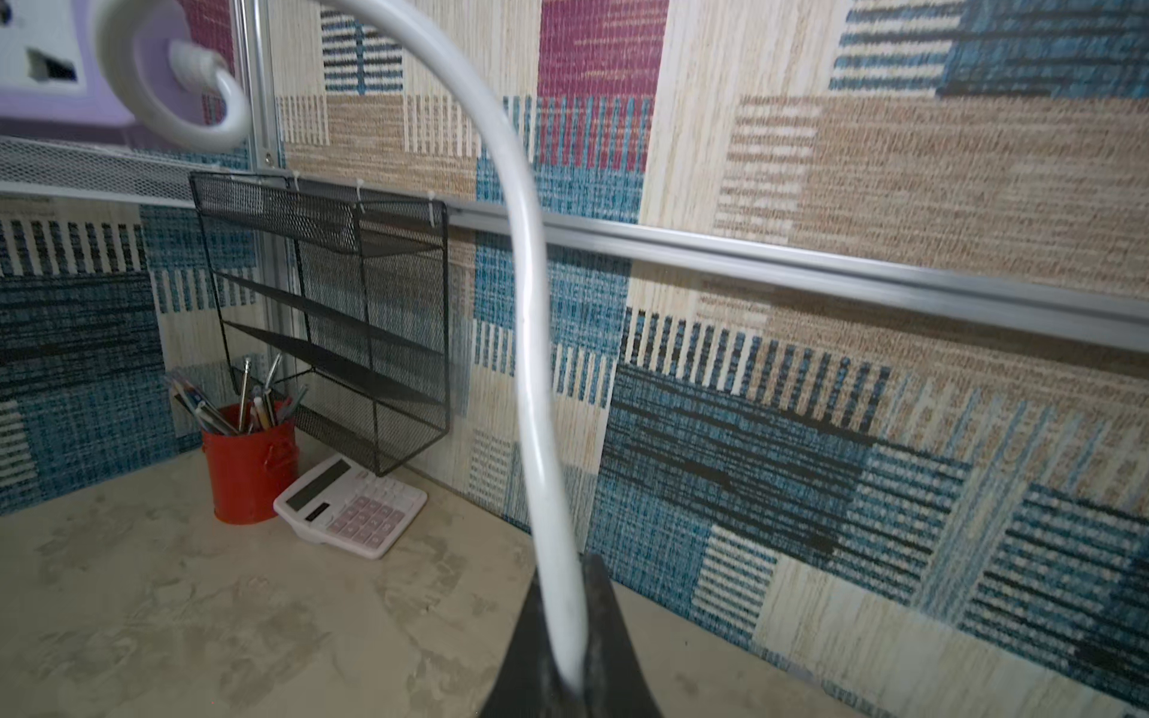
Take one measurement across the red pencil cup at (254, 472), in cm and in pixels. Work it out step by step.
Real size ≈ 11.1 cm
Edge pixels: (248, 434), (263, 520)
Size in the image = √((263 − 248)² + (520 − 434)²) = 87 px
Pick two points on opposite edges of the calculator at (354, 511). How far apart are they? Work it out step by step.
Real size ≈ 15.1 cm
Edge pixels: (292, 484), (402, 532)
Size in the image = √((402 − 292)² + (532 − 484)²) = 120 px
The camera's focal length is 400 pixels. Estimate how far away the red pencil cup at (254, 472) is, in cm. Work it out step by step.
Depth = focal length × real size ÷ size in the image = 400 × 11.1 ÷ 87 = 51.0 cm
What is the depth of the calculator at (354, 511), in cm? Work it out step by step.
Depth = focal length × real size ÷ size in the image = 400 × 15.1 ÷ 120 = 50.3 cm
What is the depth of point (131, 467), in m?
0.622
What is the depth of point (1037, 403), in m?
0.308
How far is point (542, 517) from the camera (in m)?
0.083
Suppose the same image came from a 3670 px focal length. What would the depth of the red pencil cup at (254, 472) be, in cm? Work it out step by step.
Depth = focal length × real size ÷ size in the image = 3670 × 11.1 ÷ 87 = 468.2 cm
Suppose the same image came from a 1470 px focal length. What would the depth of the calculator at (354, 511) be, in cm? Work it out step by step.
Depth = focal length × real size ÷ size in the image = 1470 × 15.1 ÷ 120 = 185.0 cm
